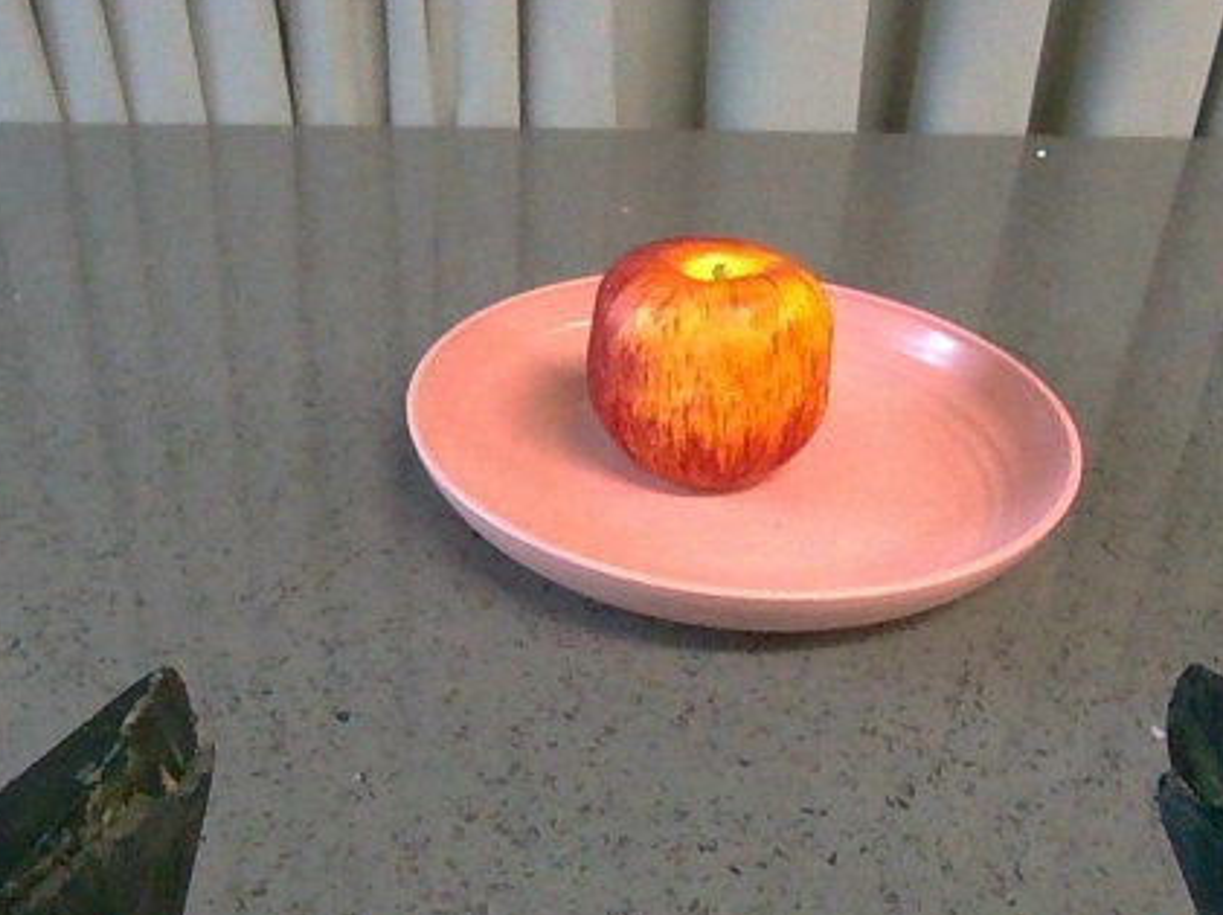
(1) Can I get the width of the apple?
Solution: 6.7 cm.
